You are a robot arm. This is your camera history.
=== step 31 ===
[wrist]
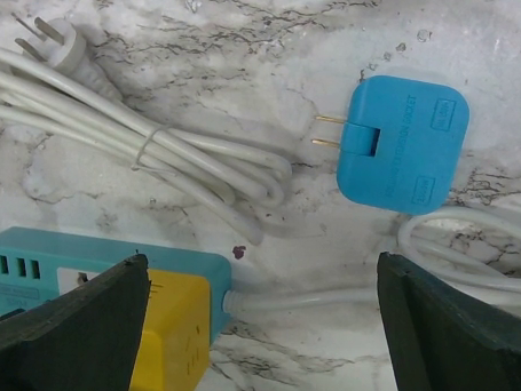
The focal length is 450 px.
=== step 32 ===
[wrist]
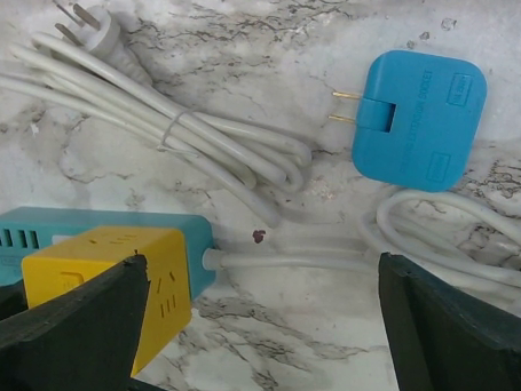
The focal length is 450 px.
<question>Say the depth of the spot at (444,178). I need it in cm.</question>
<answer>21.7</answer>
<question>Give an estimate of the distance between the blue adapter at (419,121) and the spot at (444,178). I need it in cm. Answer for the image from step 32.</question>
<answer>3.0</answer>
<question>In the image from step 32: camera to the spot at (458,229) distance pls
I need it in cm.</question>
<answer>23.7</answer>
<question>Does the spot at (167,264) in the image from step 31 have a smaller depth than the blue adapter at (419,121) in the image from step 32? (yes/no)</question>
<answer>no</answer>
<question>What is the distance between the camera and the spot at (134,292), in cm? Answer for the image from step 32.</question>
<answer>13.5</answer>
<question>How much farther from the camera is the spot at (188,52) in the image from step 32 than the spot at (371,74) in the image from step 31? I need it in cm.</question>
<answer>3.5</answer>
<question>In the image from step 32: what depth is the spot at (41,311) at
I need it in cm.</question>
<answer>9.9</answer>
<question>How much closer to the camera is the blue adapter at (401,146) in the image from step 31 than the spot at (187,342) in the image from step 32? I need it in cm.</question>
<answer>9.9</answer>
